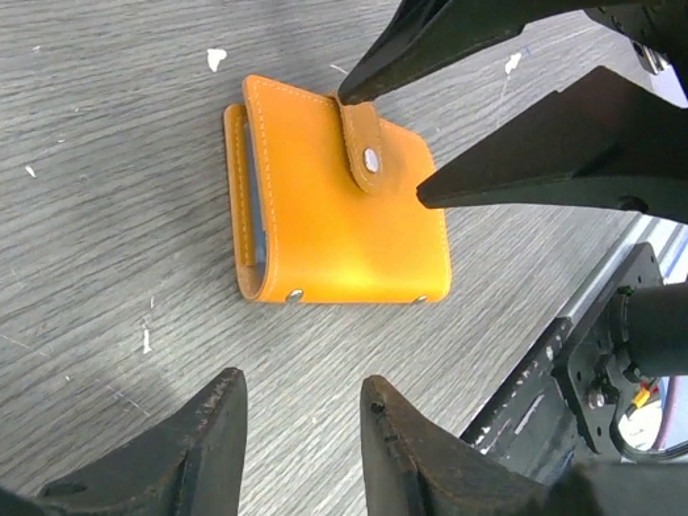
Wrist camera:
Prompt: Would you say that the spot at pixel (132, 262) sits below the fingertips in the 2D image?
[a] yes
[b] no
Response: [b] no

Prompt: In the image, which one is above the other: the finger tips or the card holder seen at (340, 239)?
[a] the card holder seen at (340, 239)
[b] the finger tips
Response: [a] the card holder seen at (340, 239)

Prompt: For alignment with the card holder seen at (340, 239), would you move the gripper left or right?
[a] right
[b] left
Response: [a] right

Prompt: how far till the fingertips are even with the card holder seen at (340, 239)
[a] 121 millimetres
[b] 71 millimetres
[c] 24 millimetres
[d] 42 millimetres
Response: [b] 71 millimetres

